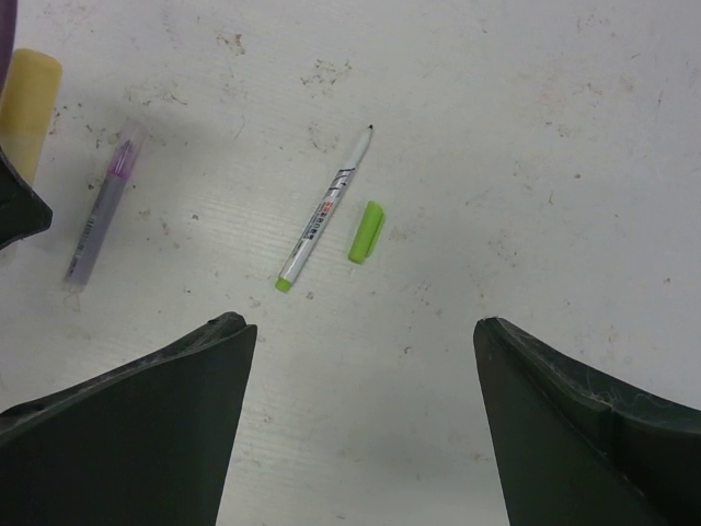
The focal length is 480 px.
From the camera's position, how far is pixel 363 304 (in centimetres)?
33.2

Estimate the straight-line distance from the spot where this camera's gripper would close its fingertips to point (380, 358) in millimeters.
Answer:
188

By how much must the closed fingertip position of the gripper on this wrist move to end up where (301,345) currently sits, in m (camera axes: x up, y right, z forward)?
(-0.038, -0.036, 0.177)

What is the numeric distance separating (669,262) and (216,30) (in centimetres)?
38.0

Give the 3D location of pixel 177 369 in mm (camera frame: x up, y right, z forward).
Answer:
(-21, -34, 96)

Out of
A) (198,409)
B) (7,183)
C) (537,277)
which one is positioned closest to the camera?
(198,409)

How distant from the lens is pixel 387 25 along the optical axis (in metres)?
0.35

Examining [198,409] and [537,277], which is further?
[537,277]

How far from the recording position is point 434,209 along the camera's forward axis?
0.34 meters

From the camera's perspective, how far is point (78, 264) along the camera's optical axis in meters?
0.32

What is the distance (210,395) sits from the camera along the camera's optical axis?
11.1 centimetres

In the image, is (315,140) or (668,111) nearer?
(315,140)

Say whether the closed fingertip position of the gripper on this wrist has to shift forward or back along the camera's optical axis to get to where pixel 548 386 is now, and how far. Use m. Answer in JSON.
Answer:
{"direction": "back", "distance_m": 0.061}

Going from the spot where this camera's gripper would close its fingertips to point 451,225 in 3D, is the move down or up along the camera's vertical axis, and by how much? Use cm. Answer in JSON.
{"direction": "up", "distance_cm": 4.5}

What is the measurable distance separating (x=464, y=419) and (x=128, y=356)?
232 mm

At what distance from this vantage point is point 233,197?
1.085 ft

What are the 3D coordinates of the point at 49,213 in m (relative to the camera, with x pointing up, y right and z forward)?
(0.029, -0.173, 0.279)

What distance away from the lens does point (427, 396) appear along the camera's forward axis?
331 millimetres

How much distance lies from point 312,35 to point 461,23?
11.3 centimetres

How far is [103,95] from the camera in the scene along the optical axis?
1.079ft

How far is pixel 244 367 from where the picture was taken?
14.4 cm

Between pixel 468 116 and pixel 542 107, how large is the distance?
2.37 inches

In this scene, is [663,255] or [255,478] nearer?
[255,478]

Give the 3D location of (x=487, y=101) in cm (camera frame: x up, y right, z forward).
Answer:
(12.1, 10.4, 35.2)

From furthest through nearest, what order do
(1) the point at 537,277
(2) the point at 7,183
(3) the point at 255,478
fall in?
(1) the point at 537,277, (3) the point at 255,478, (2) the point at 7,183

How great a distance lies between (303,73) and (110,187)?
15.5cm

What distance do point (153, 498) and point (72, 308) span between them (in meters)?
0.28
